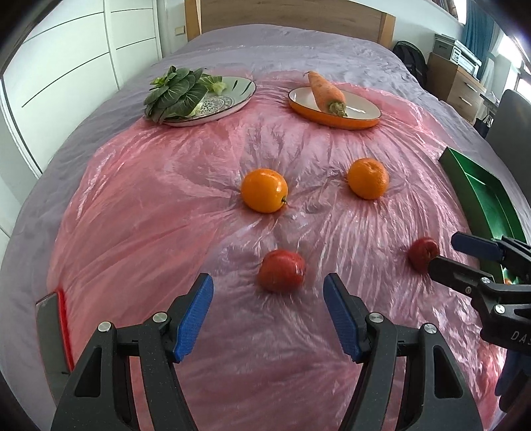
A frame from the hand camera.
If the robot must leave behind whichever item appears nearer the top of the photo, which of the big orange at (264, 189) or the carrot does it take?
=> the big orange
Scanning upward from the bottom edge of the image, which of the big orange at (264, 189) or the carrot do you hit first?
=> the big orange
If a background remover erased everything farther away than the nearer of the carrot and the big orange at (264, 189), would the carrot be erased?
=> yes
